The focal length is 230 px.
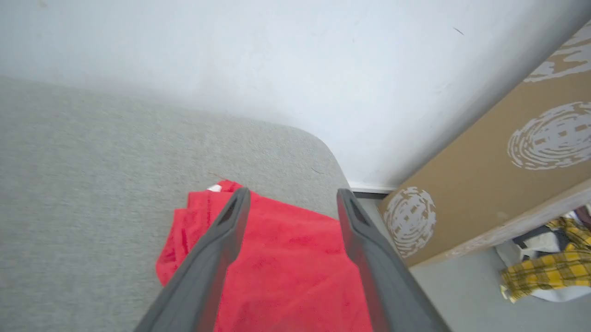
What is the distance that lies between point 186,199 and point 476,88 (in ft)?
2.37

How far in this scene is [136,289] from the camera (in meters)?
0.16

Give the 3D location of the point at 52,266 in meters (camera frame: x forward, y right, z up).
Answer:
(0.152, -0.170, -0.071)

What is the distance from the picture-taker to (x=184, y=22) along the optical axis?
1.114 feet

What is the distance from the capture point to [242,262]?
0.18 m

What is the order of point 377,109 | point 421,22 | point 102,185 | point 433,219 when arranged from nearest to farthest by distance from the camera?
1. point 102,185
2. point 421,22
3. point 377,109
4. point 433,219

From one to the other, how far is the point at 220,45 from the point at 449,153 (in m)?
0.67

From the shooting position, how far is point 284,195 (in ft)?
0.93

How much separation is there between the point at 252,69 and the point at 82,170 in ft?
1.00

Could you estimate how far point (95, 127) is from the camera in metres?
0.25

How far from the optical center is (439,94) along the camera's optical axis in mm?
569

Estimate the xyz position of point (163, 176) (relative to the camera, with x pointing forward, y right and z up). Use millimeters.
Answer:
(237, -136, -12)

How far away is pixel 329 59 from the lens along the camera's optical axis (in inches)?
17.17

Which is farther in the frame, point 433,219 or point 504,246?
point 504,246

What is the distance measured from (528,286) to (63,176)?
1219mm

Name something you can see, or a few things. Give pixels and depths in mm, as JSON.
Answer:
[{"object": "brown patterned cardboard box", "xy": [498, 175], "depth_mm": 540}, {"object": "red garment", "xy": [286, 257], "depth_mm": 199}]

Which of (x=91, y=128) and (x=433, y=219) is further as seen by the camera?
(x=433, y=219)

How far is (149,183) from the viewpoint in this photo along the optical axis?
0.740 feet
